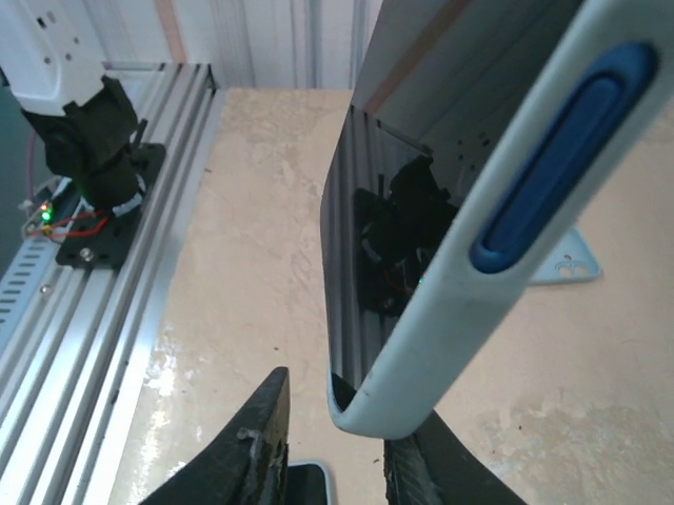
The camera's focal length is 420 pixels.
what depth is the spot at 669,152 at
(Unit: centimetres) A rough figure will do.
Roughly 57 cm.
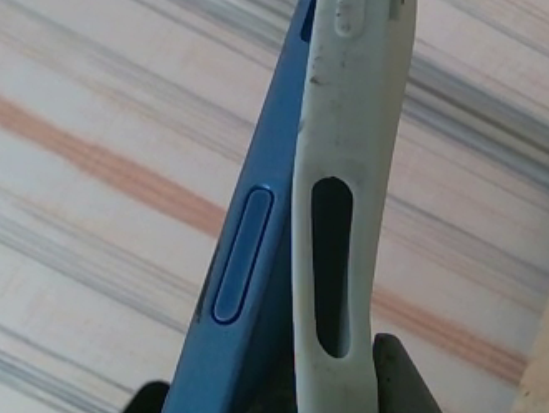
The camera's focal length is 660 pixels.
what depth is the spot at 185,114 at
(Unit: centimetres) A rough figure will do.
Roughly 76 cm.
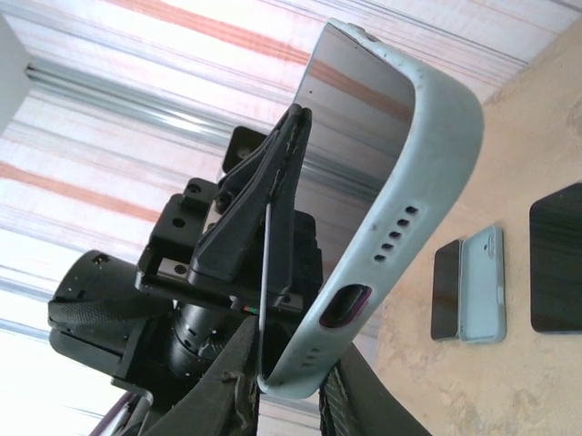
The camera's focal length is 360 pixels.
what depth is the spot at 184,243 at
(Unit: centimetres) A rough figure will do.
Roughly 18 cm.
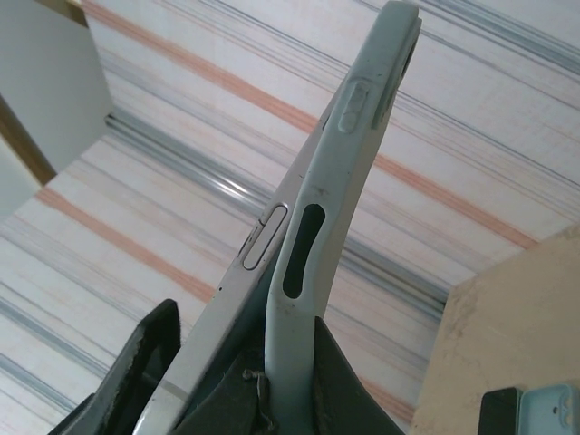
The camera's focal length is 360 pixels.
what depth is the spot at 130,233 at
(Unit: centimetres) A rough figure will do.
Roughly 81 cm.
